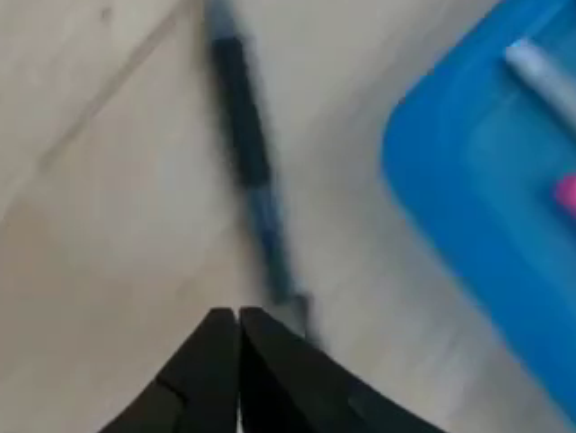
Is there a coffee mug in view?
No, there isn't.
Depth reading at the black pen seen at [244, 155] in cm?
15.2 centimetres.
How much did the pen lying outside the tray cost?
Can't tell from the photo.
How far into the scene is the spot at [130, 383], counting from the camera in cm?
14.5 centimetres.
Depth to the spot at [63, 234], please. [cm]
13.7 centimetres.
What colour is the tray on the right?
The tray is blue.
